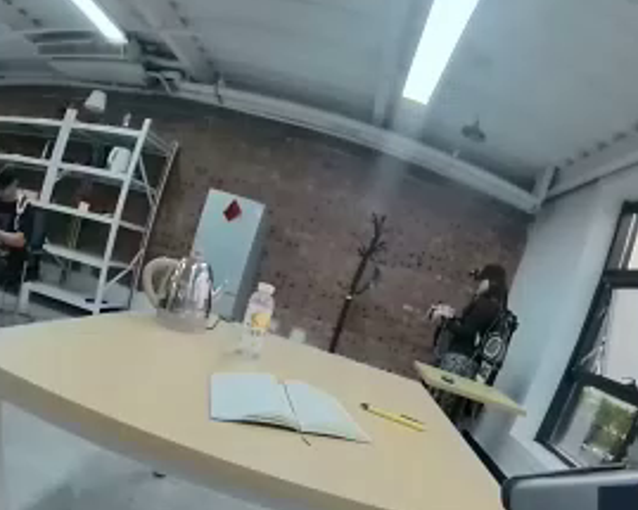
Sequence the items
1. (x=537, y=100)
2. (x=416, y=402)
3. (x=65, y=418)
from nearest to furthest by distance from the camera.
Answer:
(x=65, y=418)
(x=416, y=402)
(x=537, y=100)

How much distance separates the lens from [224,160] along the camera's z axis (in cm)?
398.3

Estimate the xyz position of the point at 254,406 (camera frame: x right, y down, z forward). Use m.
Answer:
(-0.114, 0.251, 0.566)

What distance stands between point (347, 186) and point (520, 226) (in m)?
1.91

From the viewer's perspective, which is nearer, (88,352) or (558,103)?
(88,352)

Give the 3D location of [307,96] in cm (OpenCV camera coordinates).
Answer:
(-13.5, -166.1, 386.2)

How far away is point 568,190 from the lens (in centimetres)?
314.5

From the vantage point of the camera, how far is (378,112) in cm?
357.2

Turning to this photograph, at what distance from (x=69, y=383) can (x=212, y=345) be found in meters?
0.48

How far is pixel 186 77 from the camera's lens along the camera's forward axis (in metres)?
3.77

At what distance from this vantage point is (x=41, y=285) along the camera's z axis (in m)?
3.46

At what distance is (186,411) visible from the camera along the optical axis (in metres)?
0.49

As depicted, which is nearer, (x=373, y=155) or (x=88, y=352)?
(x=88, y=352)

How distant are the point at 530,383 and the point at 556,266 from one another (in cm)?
112.8

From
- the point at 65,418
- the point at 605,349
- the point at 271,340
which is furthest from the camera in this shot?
the point at 605,349

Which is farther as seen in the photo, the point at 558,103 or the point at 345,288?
the point at 345,288

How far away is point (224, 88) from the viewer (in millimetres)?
3740

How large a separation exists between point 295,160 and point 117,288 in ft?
7.61

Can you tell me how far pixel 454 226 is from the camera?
12.255 ft

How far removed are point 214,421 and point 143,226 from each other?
12.727 ft

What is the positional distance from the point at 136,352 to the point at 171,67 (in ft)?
12.69

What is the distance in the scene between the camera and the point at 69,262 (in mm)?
3877

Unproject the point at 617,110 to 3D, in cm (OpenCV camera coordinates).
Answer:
(207.7, -122.6, 220.7)
